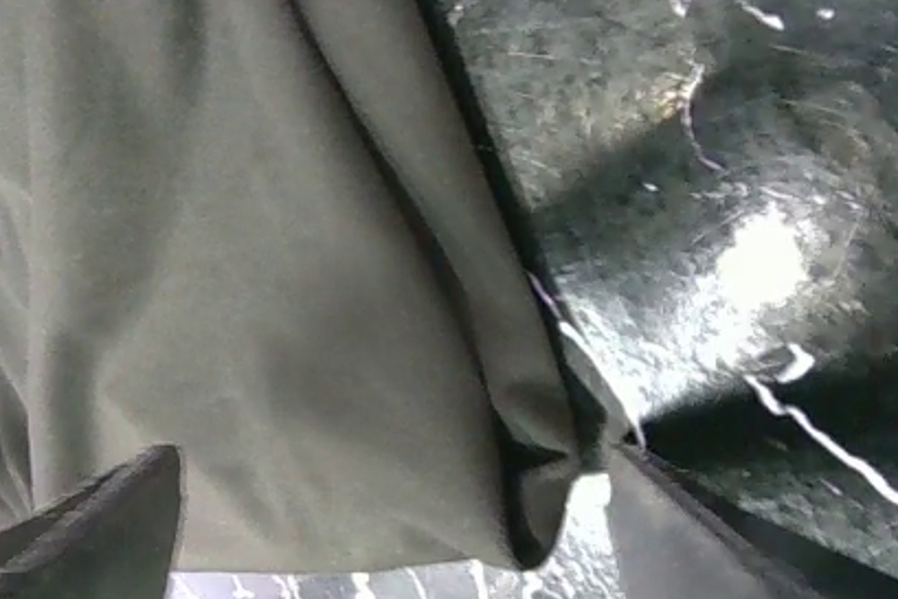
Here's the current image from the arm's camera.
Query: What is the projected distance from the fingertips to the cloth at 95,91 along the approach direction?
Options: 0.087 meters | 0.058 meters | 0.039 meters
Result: 0.058 meters
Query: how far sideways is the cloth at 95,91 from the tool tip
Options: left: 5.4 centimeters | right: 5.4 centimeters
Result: left: 5.4 centimeters
